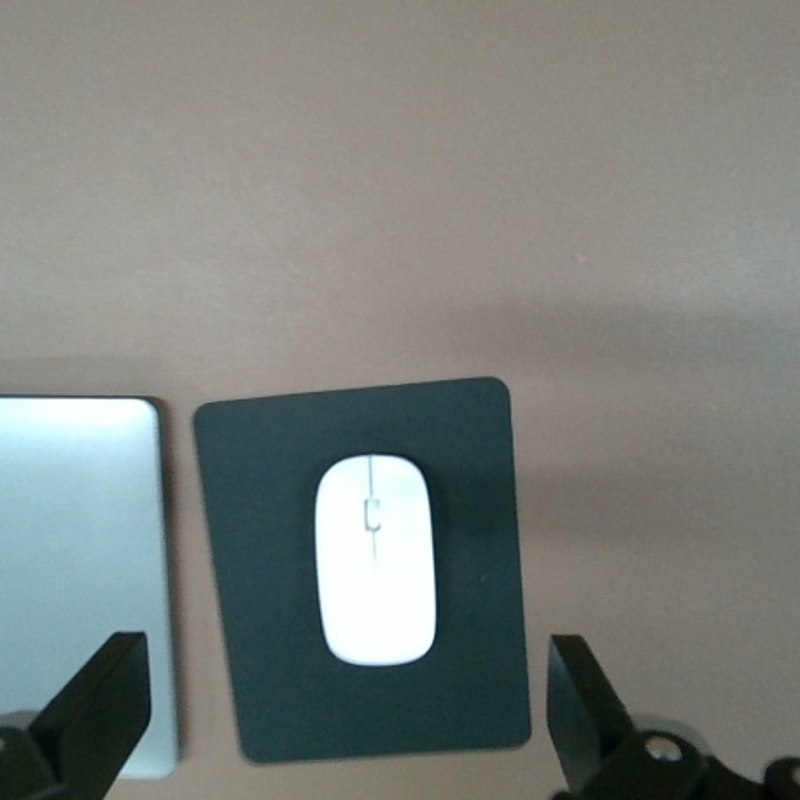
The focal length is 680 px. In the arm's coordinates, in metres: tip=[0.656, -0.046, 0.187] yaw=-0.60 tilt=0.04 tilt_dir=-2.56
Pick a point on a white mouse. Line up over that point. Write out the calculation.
White mouse: pixel (375, 564)
Where the gripper would land: (375, 492)
Error right in the image: about -0.001 m
Error up in the image: about -0.037 m
Image right, in the arm's axes = (cos(yaw), sin(yaw)) = (cos(-0.60), sin(-0.60)) = (0.825, -0.565)
Image up, in the arm's axes = (-sin(yaw), cos(yaw)) = (0.565, 0.825)
Move = error right * image right + error up * image up = -0.001 * (0.825, -0.565) + (-0.037) * (0.565, 0.825) = (-0.022, -0.030) m
Target = tip + move = (0.656, -0.046) + (-0.022, -0.030) = (0.634, -0.076) m
Length of the move = sqrt((-0.022)^2 + (-0.030)^2) = 0.037 m
Lined up before the move (within 0.02 m)? 0.037 >= 0.02, so no
